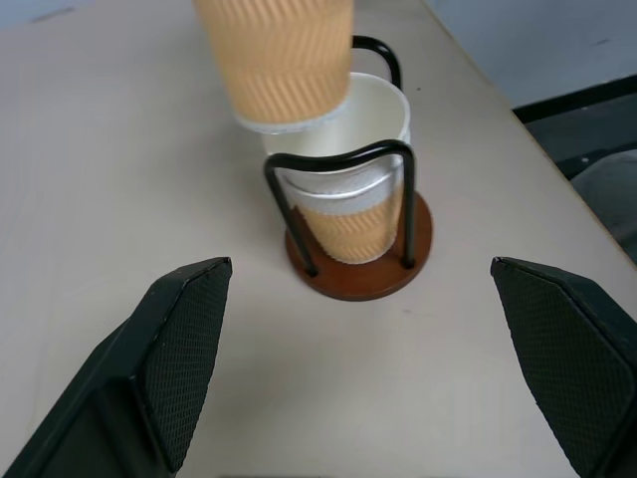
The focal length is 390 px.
**Question:** Is point column 374, row 399 nearer the camera than point column 290, row 110 is? True or false?
**Answer:** False.

**Question:** How far off is point column 313, row 284 from whoever took this picture in cm?
**Answer:** 25.8

**Question:** How far from point column 313, row 284 is point column 290, row 110 in cm?
**Answer:** 12.7

**Question:** Which is nearer in depth, point column 365, row 372 or point column 211, row 283?
**Answer:** point column 211, row 283

**Question:** Quick one: depth of point column 6, row 365 in cm?
**Answer:** 27.5

**Question:** distance from point column 365, row 372 to point column 374, row 399 in cm?
**Answer:** 1.6

**Question:** If you stretched a string from point column 211, row 283 straight to point column 386, row 317, how long would it be in cm?
**Answer:** 17.3

